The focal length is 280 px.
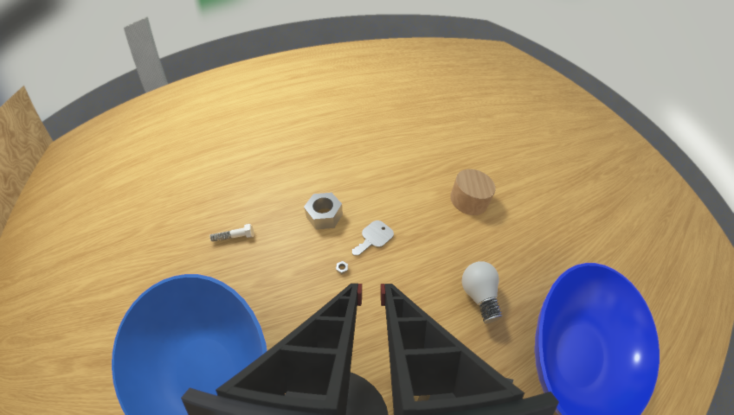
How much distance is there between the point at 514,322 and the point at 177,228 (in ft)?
1.16

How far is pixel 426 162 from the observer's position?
337mm

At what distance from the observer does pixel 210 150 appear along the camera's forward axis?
35.2 cm

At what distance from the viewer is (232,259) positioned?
242 millimetres

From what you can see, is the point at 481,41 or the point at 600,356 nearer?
the point at 600,356

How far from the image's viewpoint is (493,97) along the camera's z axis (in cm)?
47.8

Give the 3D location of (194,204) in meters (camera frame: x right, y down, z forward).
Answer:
(-0.203, -0.004, 0.286)

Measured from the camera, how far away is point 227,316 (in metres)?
0.19

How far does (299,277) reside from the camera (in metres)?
0.23

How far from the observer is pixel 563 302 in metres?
0.20

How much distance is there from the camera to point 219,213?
27.8 centimetres

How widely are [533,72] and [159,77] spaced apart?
2.62 metres

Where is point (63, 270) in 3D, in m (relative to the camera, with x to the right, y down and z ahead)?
(-0.405, 0.084, 0.206)

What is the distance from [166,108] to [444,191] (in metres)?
0.56

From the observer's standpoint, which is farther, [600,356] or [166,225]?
[166,225]

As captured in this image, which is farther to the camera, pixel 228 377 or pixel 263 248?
pixel 263 248

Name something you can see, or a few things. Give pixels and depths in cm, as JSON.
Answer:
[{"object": "bowl", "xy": [182, 343], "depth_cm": 18.1}, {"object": "cylinder", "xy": [472, 192], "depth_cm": 26.9}, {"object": "nut", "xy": [342, 264], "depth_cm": 24.2}, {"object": "bulb", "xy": [483, 289], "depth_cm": 20.1}, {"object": "key", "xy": [374, 237], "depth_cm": 26.0}, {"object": "bolt", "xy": [233, 233], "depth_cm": 25.1}]

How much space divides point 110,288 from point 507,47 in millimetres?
1157
